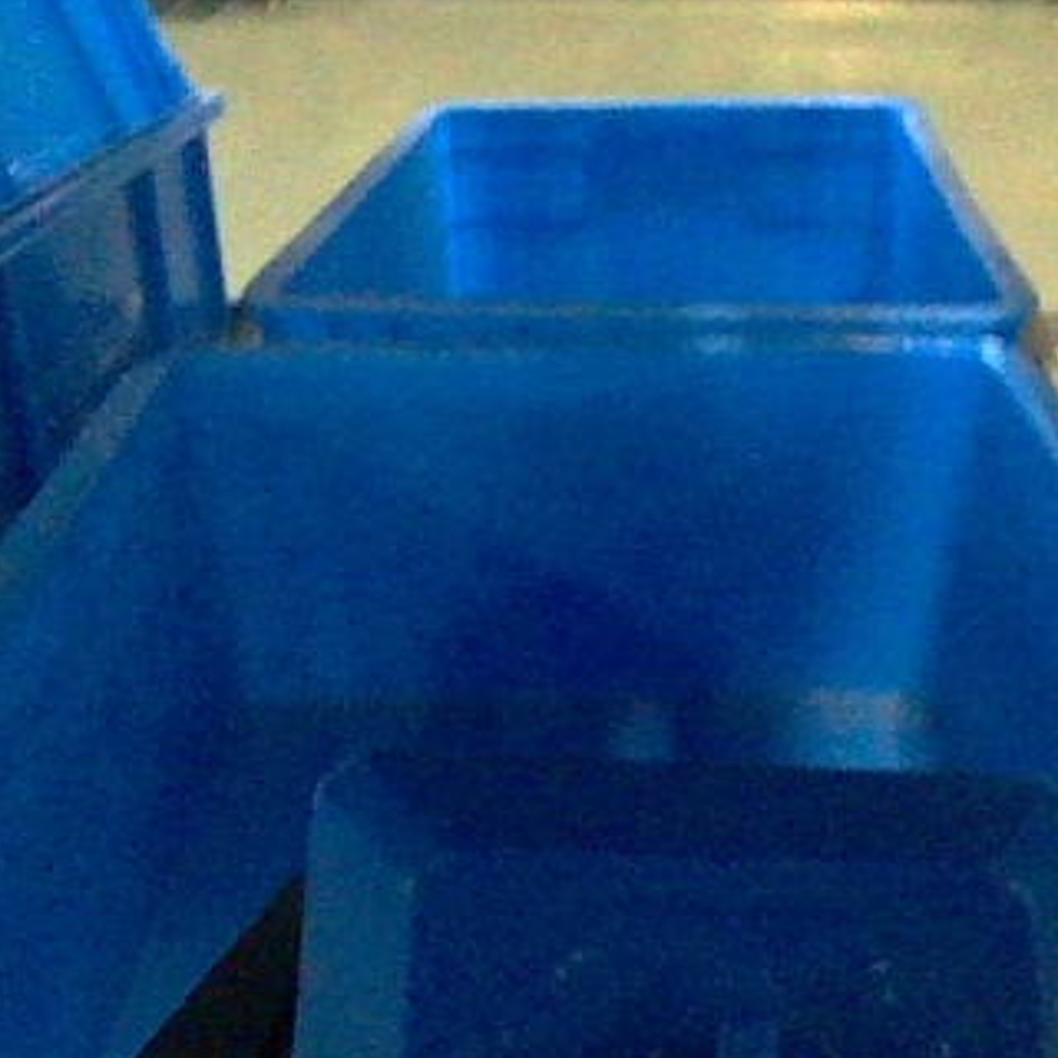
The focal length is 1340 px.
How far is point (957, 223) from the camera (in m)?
0.633
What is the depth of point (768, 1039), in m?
0.063
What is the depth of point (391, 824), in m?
0.068
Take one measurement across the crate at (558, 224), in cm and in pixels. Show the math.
Actual span ≈ 32.2 cm
Edge pixels: (304, 229), (978, 217)
Apparent span = √((978 - 304)² + (229 - 217)²) = 674 px
